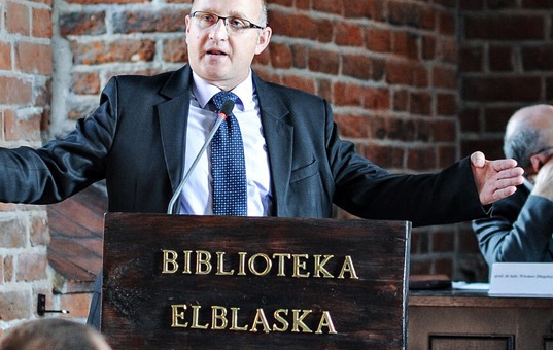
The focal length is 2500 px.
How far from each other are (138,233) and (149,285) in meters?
0.10

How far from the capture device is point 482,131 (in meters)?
10.4

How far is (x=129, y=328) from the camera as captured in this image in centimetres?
481

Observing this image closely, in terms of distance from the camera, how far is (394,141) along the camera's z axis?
9.34m

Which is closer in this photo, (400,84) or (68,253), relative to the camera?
(68,253)

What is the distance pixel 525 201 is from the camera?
862cm

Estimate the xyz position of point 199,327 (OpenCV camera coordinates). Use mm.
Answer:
(-148, 292, 4779)

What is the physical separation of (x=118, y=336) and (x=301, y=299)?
1.19ft

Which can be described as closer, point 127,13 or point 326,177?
point 326,177

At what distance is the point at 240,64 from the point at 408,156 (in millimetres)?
3756

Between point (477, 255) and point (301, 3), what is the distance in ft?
6.80

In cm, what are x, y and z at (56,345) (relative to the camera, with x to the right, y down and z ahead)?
(-27, 21, 303)

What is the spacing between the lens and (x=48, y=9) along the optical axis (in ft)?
26.0

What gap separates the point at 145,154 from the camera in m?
5.72

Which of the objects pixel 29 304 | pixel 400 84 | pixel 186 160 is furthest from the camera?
pixel 400 84

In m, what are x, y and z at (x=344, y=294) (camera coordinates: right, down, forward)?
(0.13, 0.23, 4.71)

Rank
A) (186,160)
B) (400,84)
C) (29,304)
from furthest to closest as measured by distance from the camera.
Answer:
1. (400,84)
2. (29,304)
3. (186,160)

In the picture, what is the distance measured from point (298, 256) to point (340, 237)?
9 cm

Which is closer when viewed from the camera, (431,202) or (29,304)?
(431,202)

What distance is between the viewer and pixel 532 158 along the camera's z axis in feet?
28.1

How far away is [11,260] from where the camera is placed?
25.1 ft

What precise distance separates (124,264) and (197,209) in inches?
30.9

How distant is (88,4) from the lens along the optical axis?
26.1ft
